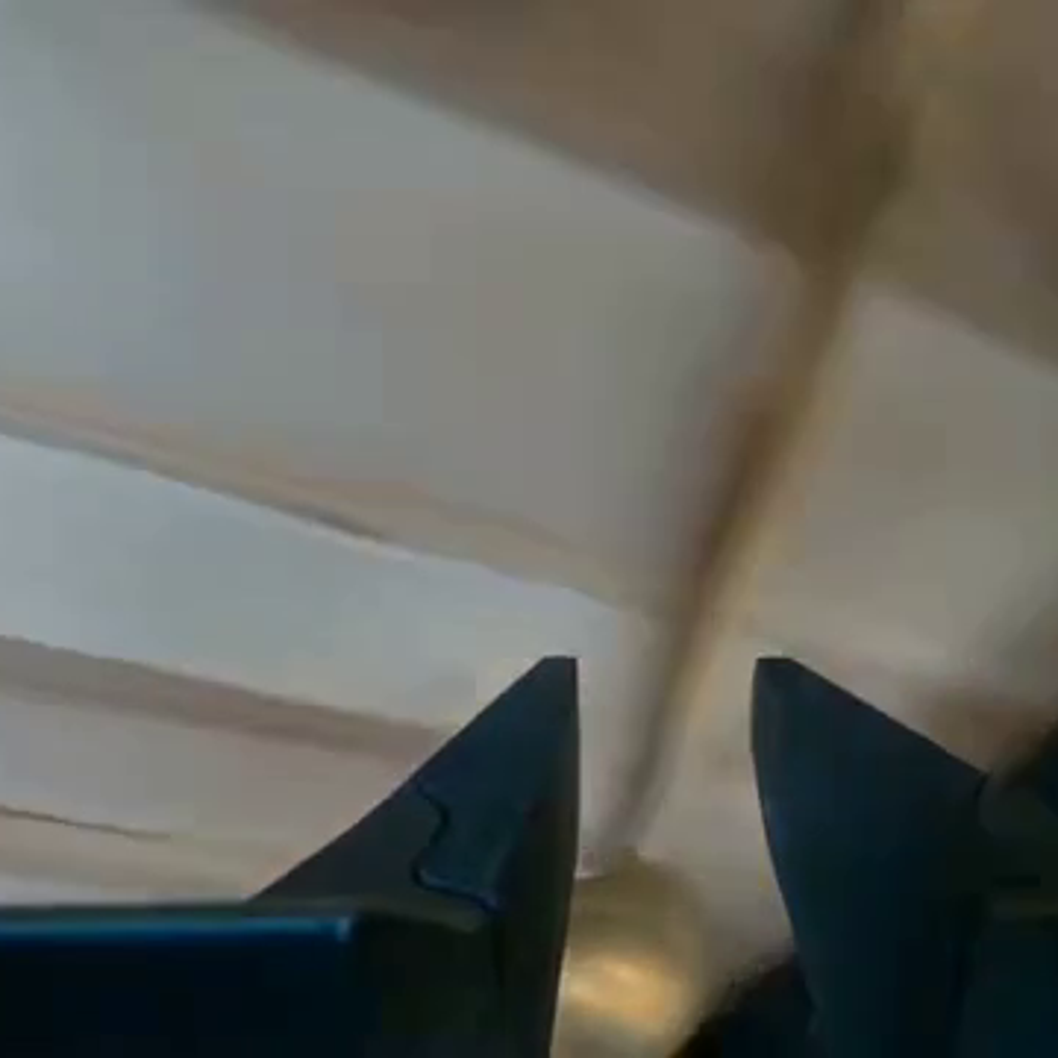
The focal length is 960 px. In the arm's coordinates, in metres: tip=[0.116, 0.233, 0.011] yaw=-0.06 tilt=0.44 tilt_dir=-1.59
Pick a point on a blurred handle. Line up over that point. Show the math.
Blurred handle: at (762, 504)
Where the gripper would land: (665, 532)
Gap right in the picture ≈ 0.013 m
Gap up in the picture ≈ 0.005 m
Picture right, in the arm's axes = (cos(yaw), sin(yaw)) = (cos(-0.06), sin(-0.06)) = (0.998, -0.060)
Picture up, in the arm's axes = (-sin(yaw), cos(yaw)) = (0.060, 0.998)
Move = gap right × picture right + gap up × picture up = 0.013 × (0.998, -0.060) + 0.005 × (0.060, 0.998) = (0.013, 0.004) m
Target = tip + move = (0.116, 0.233) + (0.013, 0.004) = (0.129, 0.237) m
Distance to move = √(0.013² + 0.004²) = 0.014 m
Lined up already (within 0.02 m)? 0.014 < 0.02, so yes
